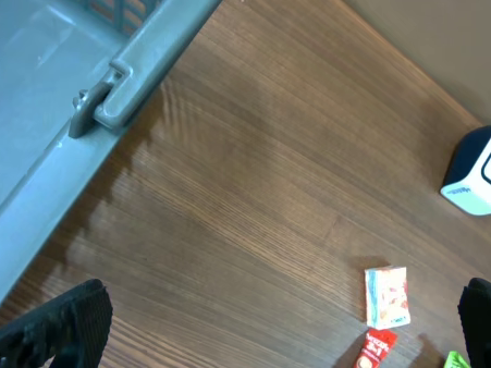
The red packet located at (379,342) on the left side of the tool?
No
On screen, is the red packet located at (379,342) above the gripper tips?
No.
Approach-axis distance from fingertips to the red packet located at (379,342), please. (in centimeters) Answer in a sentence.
In the pointing direction, the distance still to close between the jaws and the red packet located at (379,342) is 23.6 cm.
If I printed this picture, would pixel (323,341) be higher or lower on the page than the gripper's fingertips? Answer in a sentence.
In the picture, pixel (323,341) appears lower than the gripper's fingertips.
